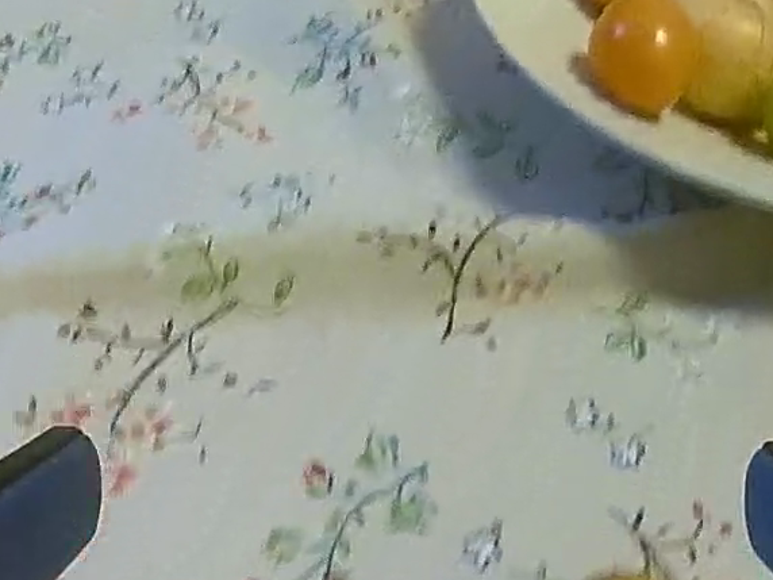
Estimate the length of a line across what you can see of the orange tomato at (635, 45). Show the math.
True span ≈ 3.2 cm
Edge pixels: (598, 20), (690, 82)
Span in the image = √((690 - 598)² + (82 - 20)²) = 111 px
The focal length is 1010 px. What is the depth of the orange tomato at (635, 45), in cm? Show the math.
Depth = focal length · true span / span in the image = 1010 · 3.2 / 111 = 29.1 cm
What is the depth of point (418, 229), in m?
0.265
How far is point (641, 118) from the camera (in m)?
0.287
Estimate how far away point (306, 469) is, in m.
0.227
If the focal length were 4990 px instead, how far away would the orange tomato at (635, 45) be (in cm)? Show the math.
Depth = focal length · true span / span in the image = 4990 · 3.2 / 111 = 143.9 cm
